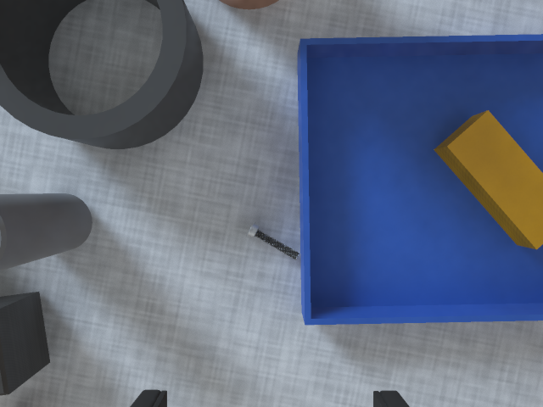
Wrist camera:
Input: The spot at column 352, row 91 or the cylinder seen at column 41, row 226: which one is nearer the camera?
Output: The cylinder seen at column 41, row 226
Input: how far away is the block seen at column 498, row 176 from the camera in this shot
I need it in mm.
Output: 220 millimeters
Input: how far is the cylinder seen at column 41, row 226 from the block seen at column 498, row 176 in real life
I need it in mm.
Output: 222 millimeters
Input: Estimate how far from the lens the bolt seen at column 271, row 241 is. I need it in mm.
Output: 236 millimeters
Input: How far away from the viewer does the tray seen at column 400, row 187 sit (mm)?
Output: 238 millimeters
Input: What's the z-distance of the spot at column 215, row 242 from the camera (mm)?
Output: 242 millimeters
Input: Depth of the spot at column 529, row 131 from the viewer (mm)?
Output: 238 millimeters
